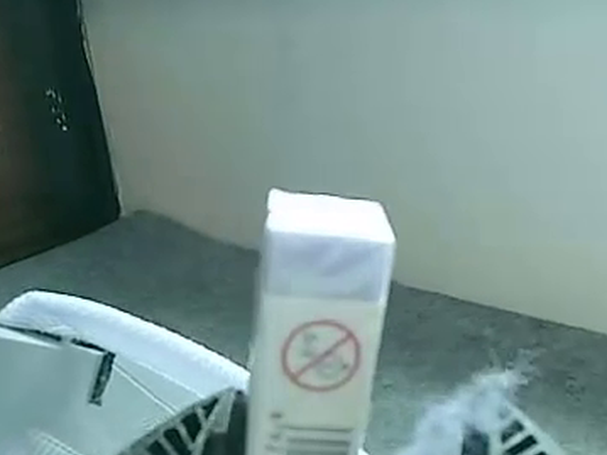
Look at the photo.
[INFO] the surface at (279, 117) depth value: 60.2 cm
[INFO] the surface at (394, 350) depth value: 48.9 cm
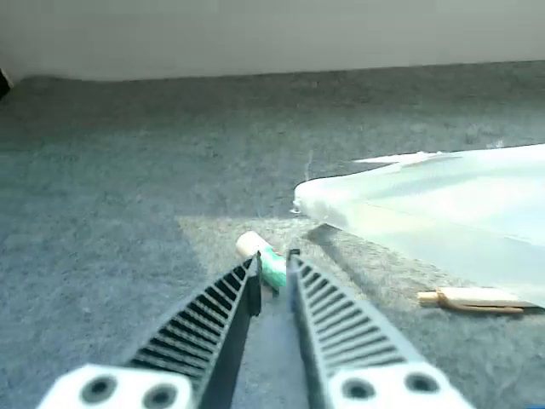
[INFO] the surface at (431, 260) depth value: 26.8 cm
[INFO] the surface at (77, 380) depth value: 7.3 cm
